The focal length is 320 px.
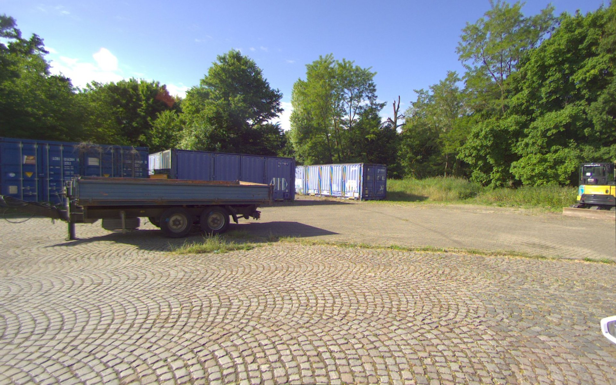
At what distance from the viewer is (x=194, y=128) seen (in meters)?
29.8

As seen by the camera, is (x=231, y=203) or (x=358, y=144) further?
(x=358, y=144)

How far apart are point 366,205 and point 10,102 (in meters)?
31.9

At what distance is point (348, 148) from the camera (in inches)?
1552

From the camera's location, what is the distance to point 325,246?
7.11 meters

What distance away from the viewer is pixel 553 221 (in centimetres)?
1274

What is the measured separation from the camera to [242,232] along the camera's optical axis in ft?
27.7

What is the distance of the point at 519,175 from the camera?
85.3ft

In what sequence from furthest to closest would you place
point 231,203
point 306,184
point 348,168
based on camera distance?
point 306,184
point 348,168
point 231,203

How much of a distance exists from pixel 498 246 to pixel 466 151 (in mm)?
26427

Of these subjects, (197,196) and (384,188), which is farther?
(384,188)

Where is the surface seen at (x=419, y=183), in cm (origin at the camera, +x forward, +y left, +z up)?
(2575, -891, 92)

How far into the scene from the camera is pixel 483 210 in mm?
15400

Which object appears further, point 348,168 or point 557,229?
point 348,168

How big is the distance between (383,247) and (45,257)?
6682 millimetres

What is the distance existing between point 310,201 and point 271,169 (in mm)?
3021

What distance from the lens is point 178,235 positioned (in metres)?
7.97

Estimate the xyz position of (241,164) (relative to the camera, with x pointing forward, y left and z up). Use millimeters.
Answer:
(17402, 3781, 1627)

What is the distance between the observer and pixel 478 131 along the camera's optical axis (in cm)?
2841

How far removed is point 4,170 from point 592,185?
25134 millimetres

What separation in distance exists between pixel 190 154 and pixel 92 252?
1021 centimetres

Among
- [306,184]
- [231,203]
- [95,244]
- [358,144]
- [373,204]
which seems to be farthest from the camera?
[358,144]

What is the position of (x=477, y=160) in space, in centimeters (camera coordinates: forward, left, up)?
(2996, -1586, 309)
